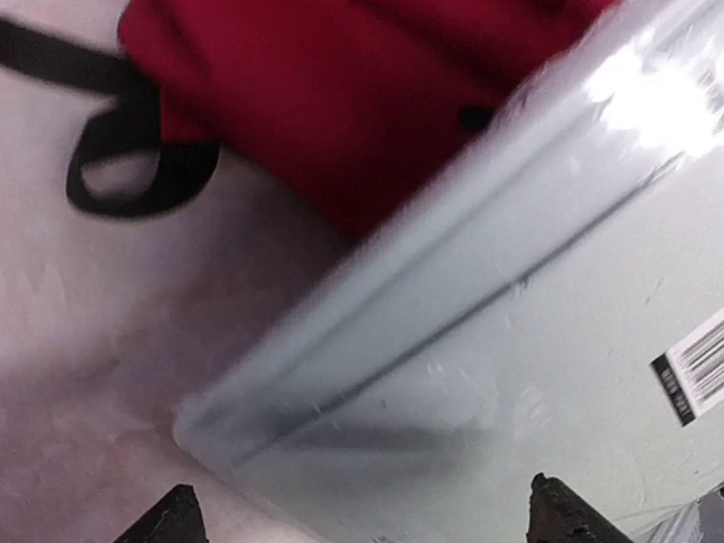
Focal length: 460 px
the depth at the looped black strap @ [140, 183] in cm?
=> 19.0 cm
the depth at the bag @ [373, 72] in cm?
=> 16.4 cm
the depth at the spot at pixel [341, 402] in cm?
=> 11.3 cm
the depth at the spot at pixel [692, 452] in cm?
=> 10.8 cm
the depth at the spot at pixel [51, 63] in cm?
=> 18.3 cm
